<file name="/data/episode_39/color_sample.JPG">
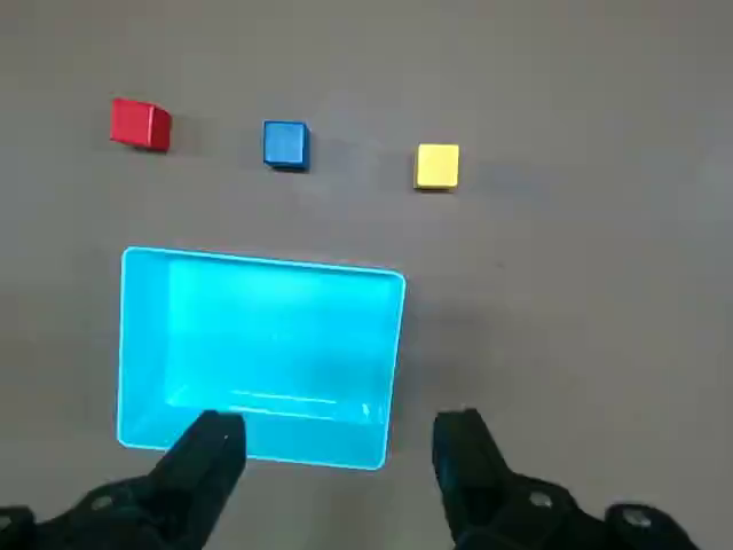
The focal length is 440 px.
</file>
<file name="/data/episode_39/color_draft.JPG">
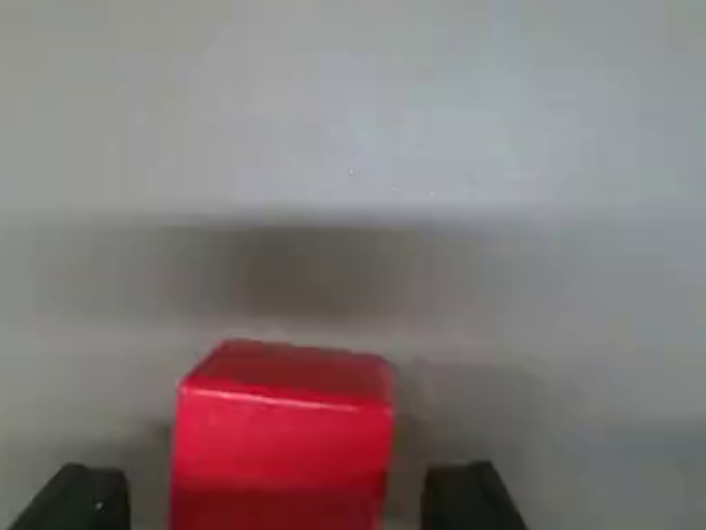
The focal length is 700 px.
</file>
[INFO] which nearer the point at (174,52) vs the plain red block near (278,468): the plain red block near (278,468)
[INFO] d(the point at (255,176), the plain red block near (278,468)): 8.4 centimetres
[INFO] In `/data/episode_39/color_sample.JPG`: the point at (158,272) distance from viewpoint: 57.1 centimetres
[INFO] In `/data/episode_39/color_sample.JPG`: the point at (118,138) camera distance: 52.8 centimetres
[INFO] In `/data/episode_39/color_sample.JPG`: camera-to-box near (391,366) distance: 52.9 centimetres
